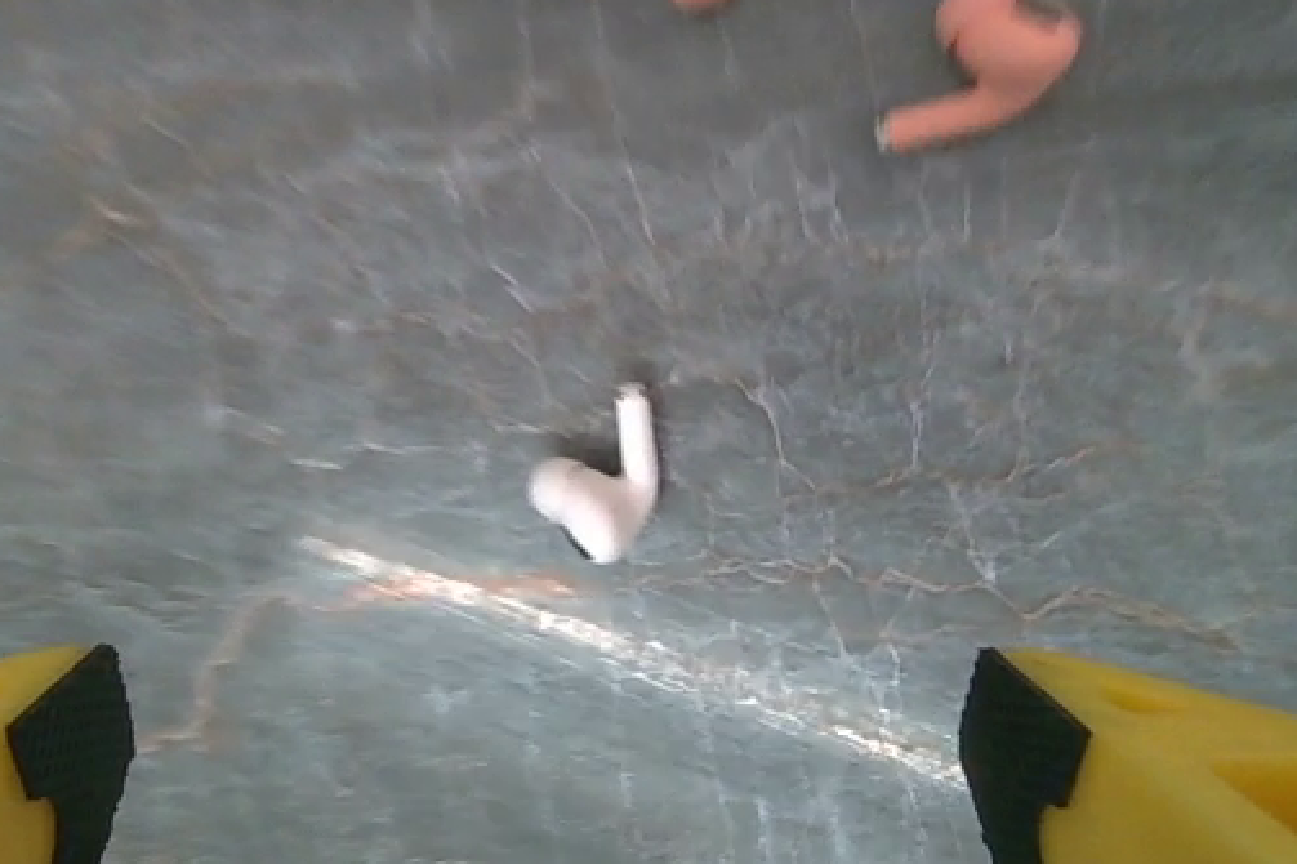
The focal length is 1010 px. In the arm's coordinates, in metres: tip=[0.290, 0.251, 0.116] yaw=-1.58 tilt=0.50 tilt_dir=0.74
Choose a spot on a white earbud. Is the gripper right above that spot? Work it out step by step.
White earbud: pixel (599, 509)
Spot straight below the gripper: (727, 455)
Offset right in the picture ≈ -0.021 m
Offset up in the picture ≈ -0.009 m
Picture right, in the arm's axes = (cos(yaw), sin(yaw)) = (cos(-1.58), sin(-1.58)) = (-0.009, -1.000)
Picture up, in the arm's axes = (-sin(yaw), cos(yaw)) = (1.000, -0.009)
Move = offset right * picture right + offset up * picture up = -0.021 * (-0.009, -1.000) + (-0.009) * (1.000, -0.009) = (-0.009, 0.021) m
Target = tip + move = (0.290, 0.251) + (-0.009, 0.021) = (0.281, 0.272) m
Length of the move = sqrt((-0.009)^2 + 0.021^2) = 0.023 m
Lined up (within 0.02 m)? 0.023 >= 0.02, so no
